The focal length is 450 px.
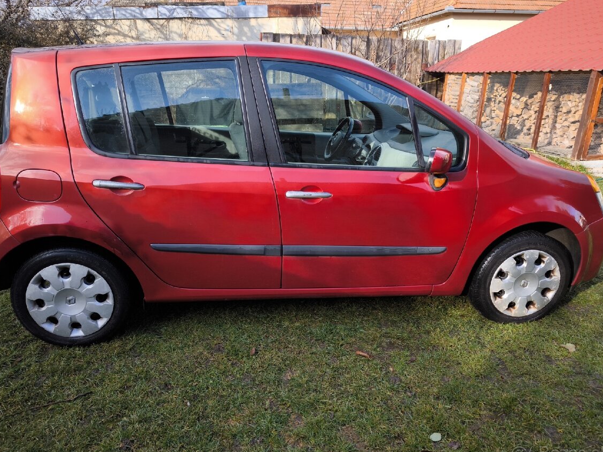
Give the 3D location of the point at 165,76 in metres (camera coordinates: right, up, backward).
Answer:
(-0.80, 0.88, -2.61)

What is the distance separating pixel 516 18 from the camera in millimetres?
16696

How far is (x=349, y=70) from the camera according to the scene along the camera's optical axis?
8.83 feet

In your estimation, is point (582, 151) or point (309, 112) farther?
point (582, 151)

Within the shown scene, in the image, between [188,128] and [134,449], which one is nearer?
[134,449]

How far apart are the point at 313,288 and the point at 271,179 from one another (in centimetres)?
77

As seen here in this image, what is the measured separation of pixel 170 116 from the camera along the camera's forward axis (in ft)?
8.59

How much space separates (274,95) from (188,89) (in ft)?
1.72

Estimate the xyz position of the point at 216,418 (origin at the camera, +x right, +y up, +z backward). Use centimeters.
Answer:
(-43, -97, -222)

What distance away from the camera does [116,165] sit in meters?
2.50

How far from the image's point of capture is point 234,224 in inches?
104

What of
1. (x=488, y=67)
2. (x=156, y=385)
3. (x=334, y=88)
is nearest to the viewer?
(x=156, y=385)

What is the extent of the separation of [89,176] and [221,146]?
2.47 feet

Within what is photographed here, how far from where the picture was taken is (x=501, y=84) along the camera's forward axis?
10.3 m

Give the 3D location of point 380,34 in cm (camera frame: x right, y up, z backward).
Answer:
(198, 480, -1125)

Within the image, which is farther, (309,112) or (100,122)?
(309,112)

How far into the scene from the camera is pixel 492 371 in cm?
259

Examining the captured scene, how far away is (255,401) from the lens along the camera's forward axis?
7.69 feet

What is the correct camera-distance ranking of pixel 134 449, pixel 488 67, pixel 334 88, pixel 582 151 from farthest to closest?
pixel 488 67 > pixel 582 151 > pixel 334 88 > pixel 134 449

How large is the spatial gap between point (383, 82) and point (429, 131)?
1.37ft

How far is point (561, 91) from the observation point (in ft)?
28.5

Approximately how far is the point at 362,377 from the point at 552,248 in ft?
5.09

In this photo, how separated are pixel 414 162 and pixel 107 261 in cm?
194
